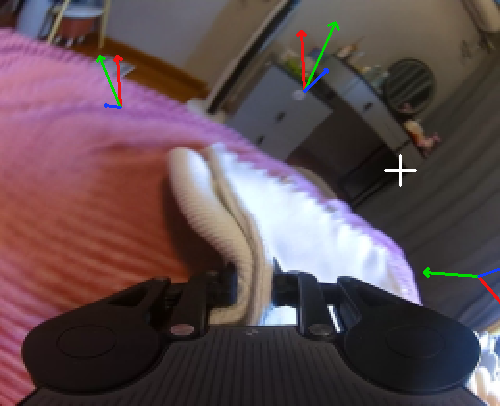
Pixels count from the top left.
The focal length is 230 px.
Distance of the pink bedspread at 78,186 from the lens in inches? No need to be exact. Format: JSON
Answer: {"value_in": 6}
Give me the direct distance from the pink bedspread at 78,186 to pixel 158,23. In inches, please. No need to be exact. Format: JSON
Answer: {"value_in": 62}
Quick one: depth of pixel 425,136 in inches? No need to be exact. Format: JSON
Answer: {"value_in": 51}
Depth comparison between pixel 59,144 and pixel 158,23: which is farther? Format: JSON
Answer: {"value": "pixel 158,23"}
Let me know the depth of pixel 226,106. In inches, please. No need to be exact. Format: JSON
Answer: {"value_in": 52}
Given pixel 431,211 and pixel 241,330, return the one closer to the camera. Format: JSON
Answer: {"value": "pixel 241,330"}
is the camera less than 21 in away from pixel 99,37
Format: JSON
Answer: {"value": false}
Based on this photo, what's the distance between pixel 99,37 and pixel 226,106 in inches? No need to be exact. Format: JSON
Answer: {"value_in": 43}
